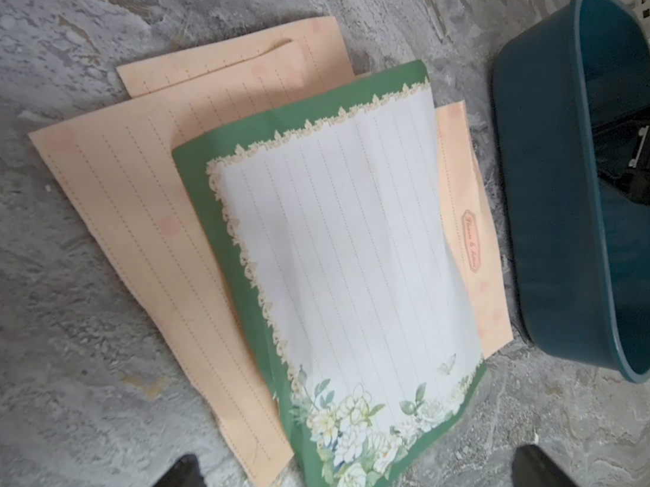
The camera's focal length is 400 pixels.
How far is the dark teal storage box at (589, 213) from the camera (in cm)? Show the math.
Real span ≈ 20.5 cm
Edges: (564, 8), (609, 367)
Span in the image = √((609 - 564)² + (367 - 8)²) = 362 px
Depth = focal length × real span / span in the image = 400 × 20.5 / 362 = 22.7 cm
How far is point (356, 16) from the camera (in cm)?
21.2
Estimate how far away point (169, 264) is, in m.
0.14
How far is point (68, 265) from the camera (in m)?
0.12
